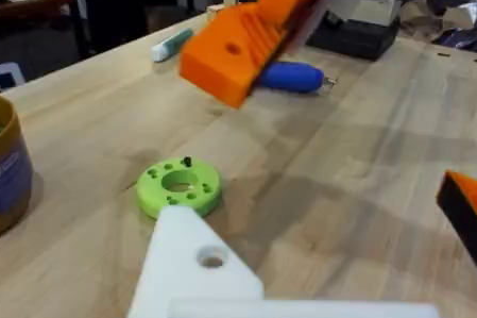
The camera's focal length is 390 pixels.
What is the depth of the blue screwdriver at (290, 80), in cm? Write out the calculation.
Real span ≈ 4.7 cm
Endpoints: (289, 92), (293, 62)
Apparent span = √((293 - 289)² + (92 - 62)²) = 30 px
Depth = focal length × real span / apparent span = 390 × 4.7 / 30 = 61.1 cm
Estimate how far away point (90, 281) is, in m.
0.330
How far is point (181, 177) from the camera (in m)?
0.429
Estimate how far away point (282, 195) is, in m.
0.434
